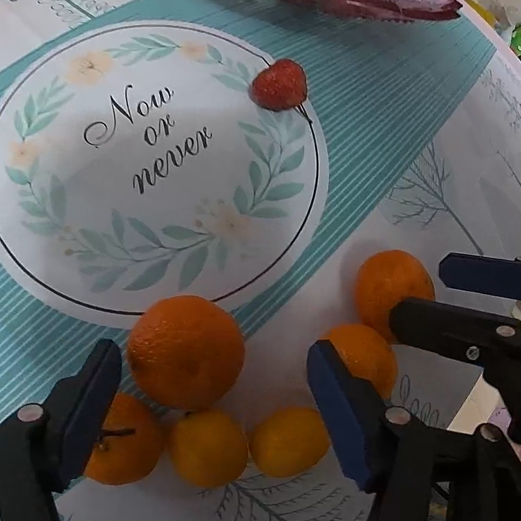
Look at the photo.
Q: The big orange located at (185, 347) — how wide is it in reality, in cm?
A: 4.1
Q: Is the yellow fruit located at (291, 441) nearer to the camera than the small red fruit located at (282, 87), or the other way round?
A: yellow fruit
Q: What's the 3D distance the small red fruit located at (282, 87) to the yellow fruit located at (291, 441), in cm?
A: 17.0
